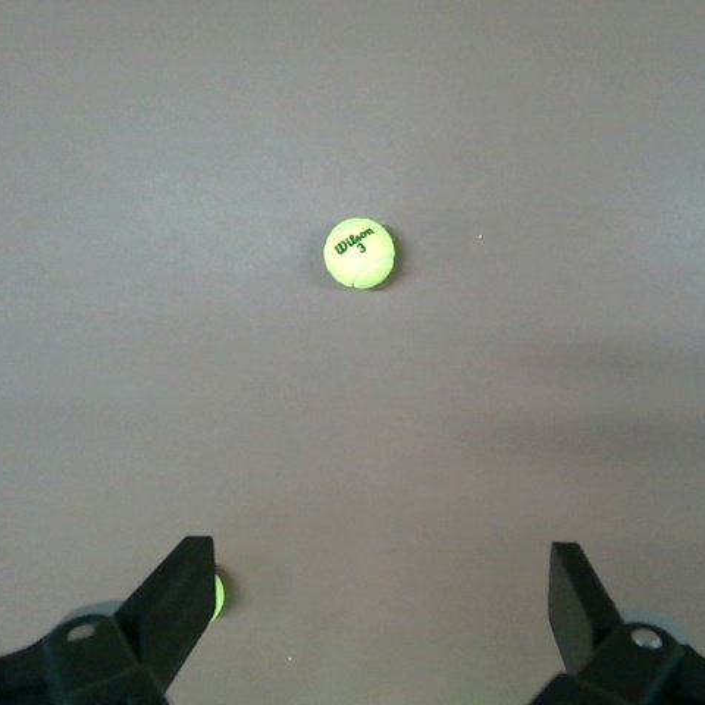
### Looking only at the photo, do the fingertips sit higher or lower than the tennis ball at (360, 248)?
lower

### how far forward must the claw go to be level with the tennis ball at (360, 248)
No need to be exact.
0.38 m

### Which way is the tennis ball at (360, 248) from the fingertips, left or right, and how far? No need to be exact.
0.04 m to the left

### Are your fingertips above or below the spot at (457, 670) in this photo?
above

